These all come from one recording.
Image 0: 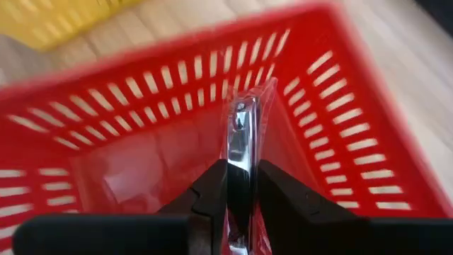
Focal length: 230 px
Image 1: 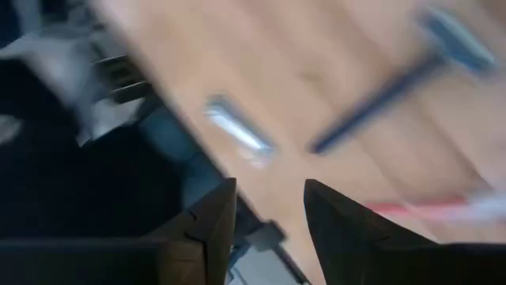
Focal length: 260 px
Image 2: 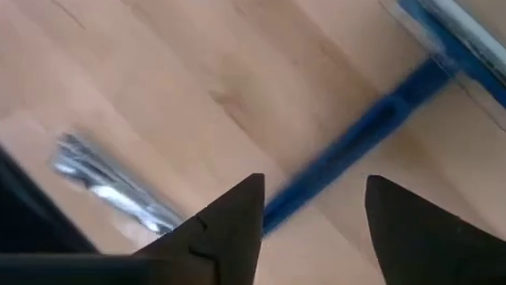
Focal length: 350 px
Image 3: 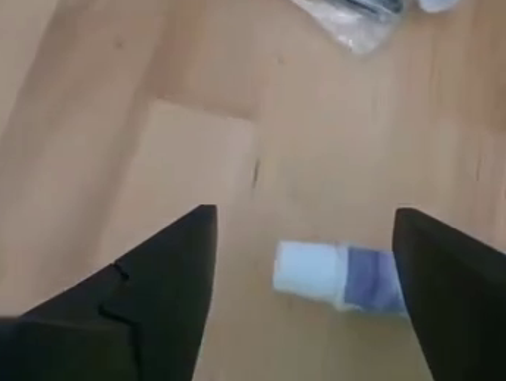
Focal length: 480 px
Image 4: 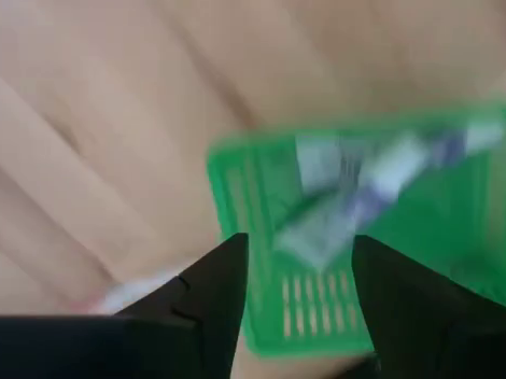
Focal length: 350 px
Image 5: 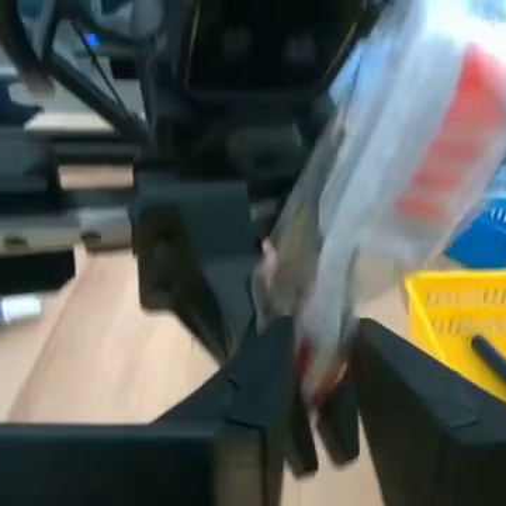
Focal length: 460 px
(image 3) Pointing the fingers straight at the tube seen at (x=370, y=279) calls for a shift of 1.9 cm to the right and 3.1 cm down.
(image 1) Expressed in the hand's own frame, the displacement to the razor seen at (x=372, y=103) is 6.5 cm to the right, 2.3 cm up and 6.4 cm forward.
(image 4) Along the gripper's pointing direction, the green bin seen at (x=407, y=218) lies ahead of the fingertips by 8.6 cm.
